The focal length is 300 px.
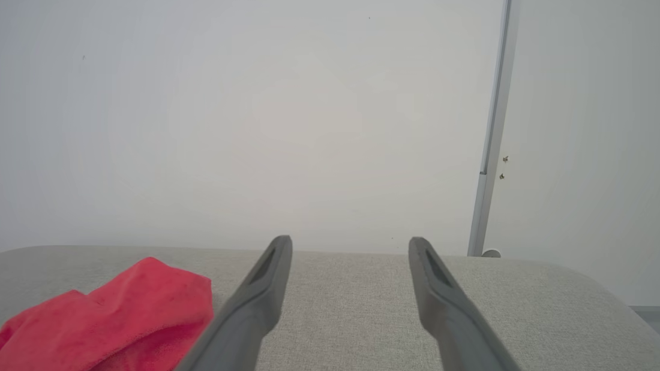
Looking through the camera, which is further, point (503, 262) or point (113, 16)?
point (113, 16)

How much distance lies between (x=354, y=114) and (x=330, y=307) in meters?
0.36

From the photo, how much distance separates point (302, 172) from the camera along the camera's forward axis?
0.60 meters

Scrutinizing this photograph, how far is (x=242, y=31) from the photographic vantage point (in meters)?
0.55

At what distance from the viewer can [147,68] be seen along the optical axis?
577 mm

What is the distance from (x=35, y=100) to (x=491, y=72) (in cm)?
89.7

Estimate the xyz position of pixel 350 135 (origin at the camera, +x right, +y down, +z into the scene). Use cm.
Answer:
(4.1, -9.7, 57.7)

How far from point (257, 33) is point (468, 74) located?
38.7cm

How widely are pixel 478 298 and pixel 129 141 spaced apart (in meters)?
0.68

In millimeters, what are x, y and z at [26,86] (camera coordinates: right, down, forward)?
(-614, -201, 611)

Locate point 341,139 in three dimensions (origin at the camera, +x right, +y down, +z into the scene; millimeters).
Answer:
(23, -88, 581)

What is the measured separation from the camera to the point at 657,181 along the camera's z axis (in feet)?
1.97

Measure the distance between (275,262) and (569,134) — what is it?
72.5cm

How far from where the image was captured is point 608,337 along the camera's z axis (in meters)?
0.29

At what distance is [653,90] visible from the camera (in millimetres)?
552

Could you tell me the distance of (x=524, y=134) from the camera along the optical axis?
0.60m

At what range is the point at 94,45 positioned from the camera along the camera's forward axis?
57.5cm

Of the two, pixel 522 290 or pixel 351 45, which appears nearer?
pixel 522 290

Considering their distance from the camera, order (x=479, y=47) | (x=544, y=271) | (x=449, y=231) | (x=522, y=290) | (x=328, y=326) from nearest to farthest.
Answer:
(x=328, y=326), (x=522, y=290), (x=544, y=271), (x=479, y=47), (x=449, y=231)

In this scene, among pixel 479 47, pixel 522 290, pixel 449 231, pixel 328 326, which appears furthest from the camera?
pixel 449 231

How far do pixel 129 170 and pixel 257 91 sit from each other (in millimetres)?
321

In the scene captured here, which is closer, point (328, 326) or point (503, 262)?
point (328, 326)

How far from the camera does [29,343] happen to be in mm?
204
